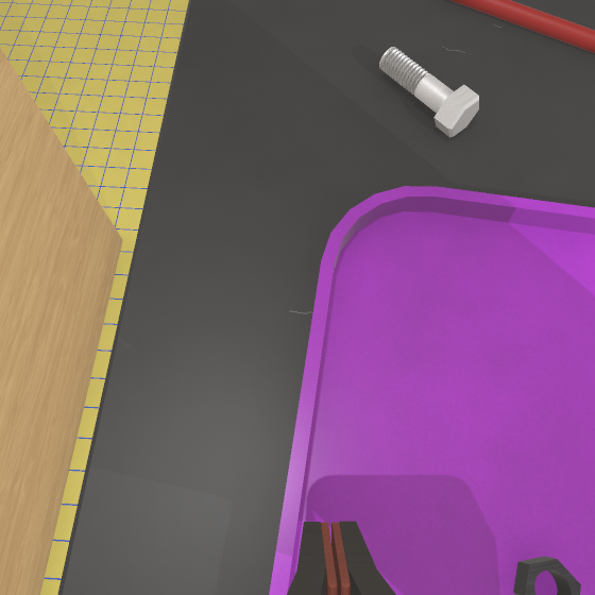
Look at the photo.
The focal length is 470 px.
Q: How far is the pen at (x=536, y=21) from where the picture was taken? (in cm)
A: Approx. 20.7 cm
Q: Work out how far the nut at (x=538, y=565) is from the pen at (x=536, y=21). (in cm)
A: Approx. 21.3 cm
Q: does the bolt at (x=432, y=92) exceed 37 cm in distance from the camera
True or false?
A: False
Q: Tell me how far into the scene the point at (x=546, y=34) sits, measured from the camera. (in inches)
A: Approx. 8.2 in
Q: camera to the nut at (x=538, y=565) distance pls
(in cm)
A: Approx. 11.9 cm
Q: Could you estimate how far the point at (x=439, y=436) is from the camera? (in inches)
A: Approx. 5.4 in
